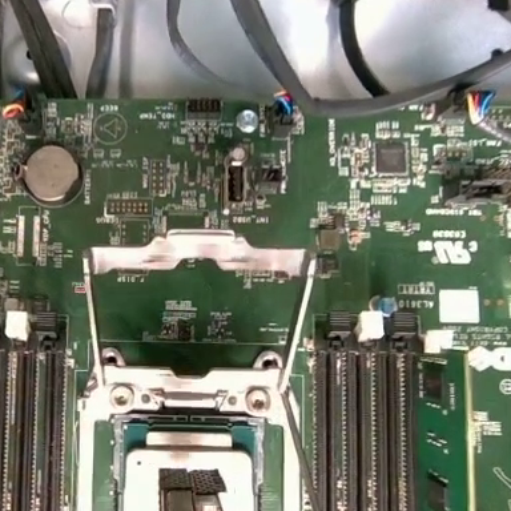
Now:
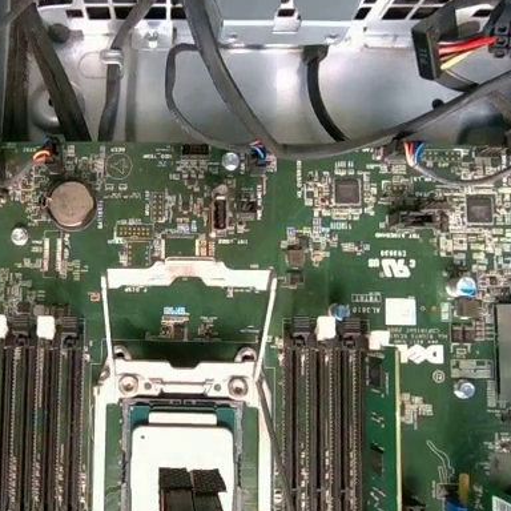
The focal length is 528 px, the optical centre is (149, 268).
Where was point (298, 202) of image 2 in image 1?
[331, 172]
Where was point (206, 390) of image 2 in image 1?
[219, 404]
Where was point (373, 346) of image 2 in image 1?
[430, 349]
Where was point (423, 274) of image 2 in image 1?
[487, 260]
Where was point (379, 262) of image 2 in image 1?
[432, 245]
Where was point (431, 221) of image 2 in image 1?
[500, 192]
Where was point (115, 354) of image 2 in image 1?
[104, 359]
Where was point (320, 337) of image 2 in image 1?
[362, 337]
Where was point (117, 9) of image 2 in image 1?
out of view
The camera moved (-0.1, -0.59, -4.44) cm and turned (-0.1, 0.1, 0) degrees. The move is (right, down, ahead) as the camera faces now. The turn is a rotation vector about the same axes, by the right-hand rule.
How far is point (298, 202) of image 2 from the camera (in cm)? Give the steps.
Same point in image 1: (331, 172)
Lens distortion: small
Corrected for the turn = (331, 172) rotated by (0.1, -0.1, 0) degrees = (330, 171)
Shift in x = 330 - 298 = 32 px
Pixels from centre = 330 - 149 = 181 px
Depth = (focal length * move right - pixels from centre * move ahead) / shift = (528 * (-0.1) - 181 * (-4.44)) / 32 = (-52.8 - (-803.64)) / 32 = 750.84 / 32 = 23.5 cm
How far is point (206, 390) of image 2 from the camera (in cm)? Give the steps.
Same point in image 1: (219, 404)
Lens distortion: small
Corrected for the turn = (219, 404) rotated by (0.1, -0.1, 0) degrees = (218, 403)
Shift in y = 403 - 390 = 13 px
Pixels from centre = 403 - 268 = 135 px
Depth = (focal length * move down - pixels from centre * move ahead) / shift = (528 * (-0.59) - 135 * (-4.44)) / 13 = (-311.52 - (-599.4)) / 13 = 287.88 / 13 = 22.1 cm
